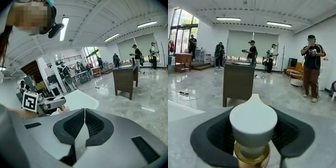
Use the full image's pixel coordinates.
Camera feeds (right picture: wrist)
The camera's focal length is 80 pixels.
Of pixel (253, 9) and the dark square cabinet near (239, 83), which is a longer way from the camera? Pixel (253, 9) is further.
How much farther from the camera is pixel (283, 42) than pixel (247, 85)? by 10.7 feet
What's the distance from my viewpoint to pixel (248, 26)? Somewhere near 13.5 feet.
Depth comparison between pixel (201, 49) and pixel (218, 79): which is farther? That's pixel (201, 49).
Between the dark square cabinet near (239, 83) and pixel (201, 49), what's the distance? Approximately 15.5 feet.
What's the camera depth reading for pixel (182, 23)? That's 11.4 feet.
Tell me how far it is between pixel (283, 42) and pixel (182, 23). Straight line: 22.1 feet.
